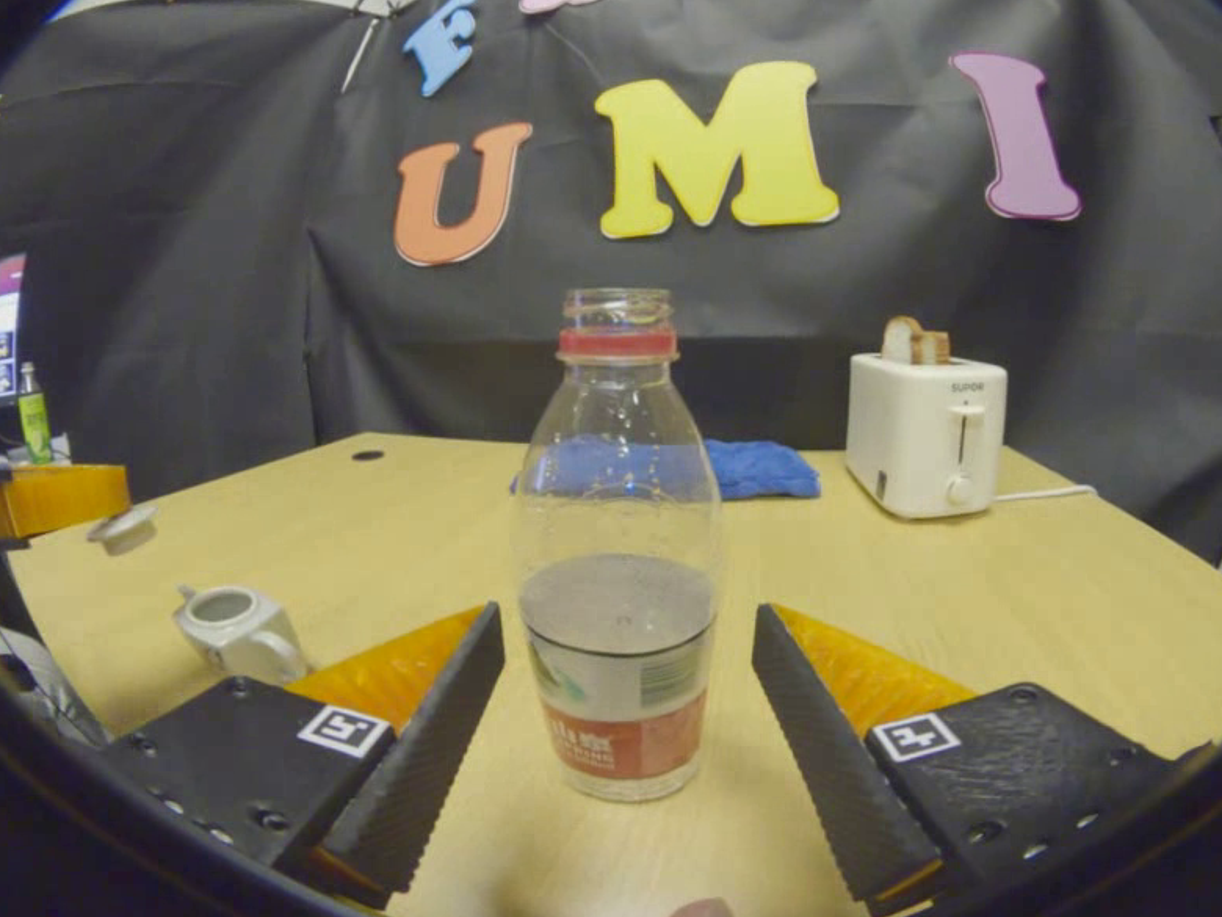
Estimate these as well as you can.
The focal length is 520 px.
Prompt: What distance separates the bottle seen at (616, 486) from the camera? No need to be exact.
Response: approximately 14 centimetres

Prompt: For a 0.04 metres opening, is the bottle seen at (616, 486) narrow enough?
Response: no

